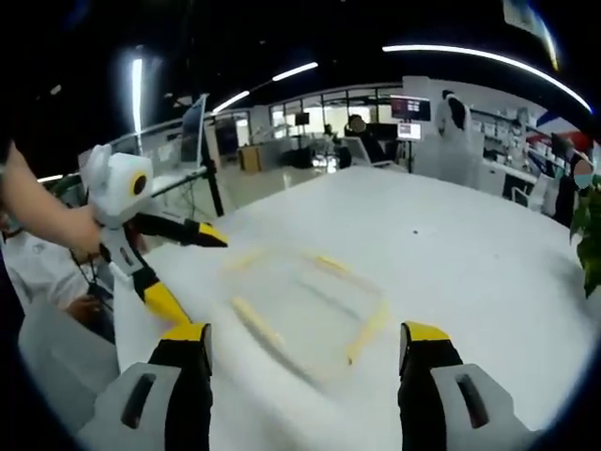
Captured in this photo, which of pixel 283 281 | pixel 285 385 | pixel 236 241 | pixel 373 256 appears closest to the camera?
pixel 285 385

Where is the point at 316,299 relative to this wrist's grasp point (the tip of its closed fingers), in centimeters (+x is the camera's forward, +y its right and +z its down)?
(14.7, 0.8, 4.3)

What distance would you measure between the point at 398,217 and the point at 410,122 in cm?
314.6

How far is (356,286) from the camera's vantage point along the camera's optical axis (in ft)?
0.948

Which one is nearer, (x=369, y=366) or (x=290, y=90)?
(x=369, y=366)

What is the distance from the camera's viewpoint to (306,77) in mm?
4220

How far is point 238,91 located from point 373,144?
13.505 ft

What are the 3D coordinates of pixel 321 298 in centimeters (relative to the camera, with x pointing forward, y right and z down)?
(27.5, 2.6, 9.7)

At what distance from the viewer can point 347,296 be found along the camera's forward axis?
10.75 inches

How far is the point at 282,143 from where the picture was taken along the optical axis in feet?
15.107

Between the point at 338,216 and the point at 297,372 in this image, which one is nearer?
the point at 297,372

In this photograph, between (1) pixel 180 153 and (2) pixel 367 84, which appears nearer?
(1) pixel 180 153

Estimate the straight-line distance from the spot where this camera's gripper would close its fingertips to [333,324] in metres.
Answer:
0.126

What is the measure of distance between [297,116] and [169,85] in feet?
10.531

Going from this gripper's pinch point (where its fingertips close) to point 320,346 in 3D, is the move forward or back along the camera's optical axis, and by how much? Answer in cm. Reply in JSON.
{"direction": "forward", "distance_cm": 7.9}

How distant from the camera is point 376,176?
863mm

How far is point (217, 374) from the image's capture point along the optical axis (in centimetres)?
17.2

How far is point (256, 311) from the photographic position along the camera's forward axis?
262mm

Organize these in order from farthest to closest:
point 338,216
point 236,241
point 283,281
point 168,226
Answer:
point 338,216, point 236,241, point 283,281, point 168,226

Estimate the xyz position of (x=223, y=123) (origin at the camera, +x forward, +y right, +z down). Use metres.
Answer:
(4.536, -2.193, -2.928)

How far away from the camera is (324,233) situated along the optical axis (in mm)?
437

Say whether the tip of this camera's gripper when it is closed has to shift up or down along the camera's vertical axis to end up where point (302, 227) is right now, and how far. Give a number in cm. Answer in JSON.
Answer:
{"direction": "up", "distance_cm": 6.3}

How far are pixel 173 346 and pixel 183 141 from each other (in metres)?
0.857

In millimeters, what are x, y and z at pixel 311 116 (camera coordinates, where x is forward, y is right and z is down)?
(4652, 207, -3048)

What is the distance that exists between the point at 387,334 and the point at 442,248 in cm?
24.1

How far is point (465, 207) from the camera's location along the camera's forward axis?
49.9 centimetres

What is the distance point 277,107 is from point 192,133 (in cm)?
527.5
